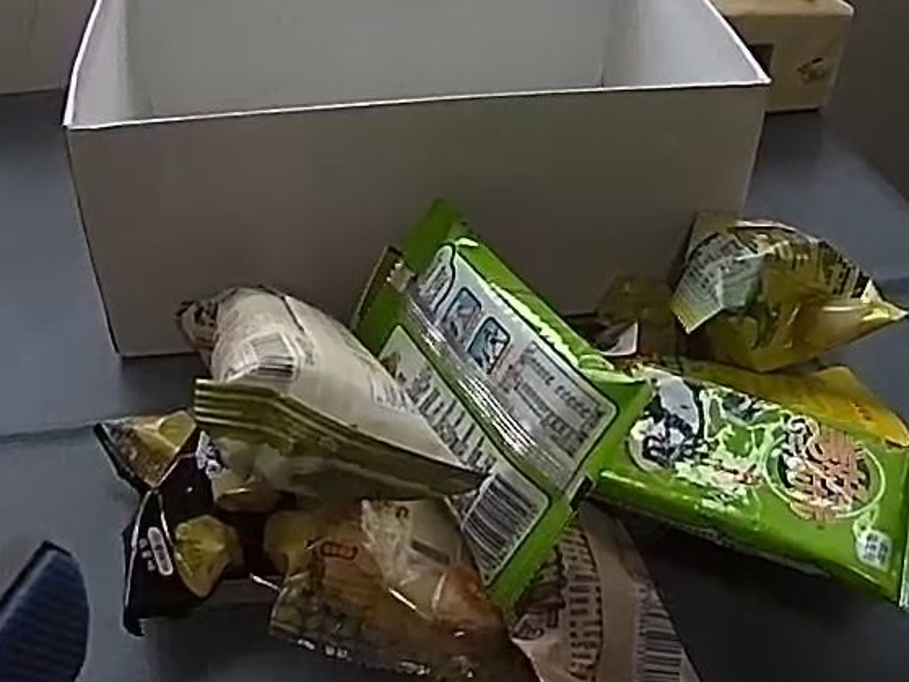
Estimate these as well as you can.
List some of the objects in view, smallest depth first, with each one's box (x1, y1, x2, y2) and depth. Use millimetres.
1. green snack bag: [353, 202, 646, 612]; 309 mm
2. black snack bag: [96, 413, 281, 636]; 322 mm

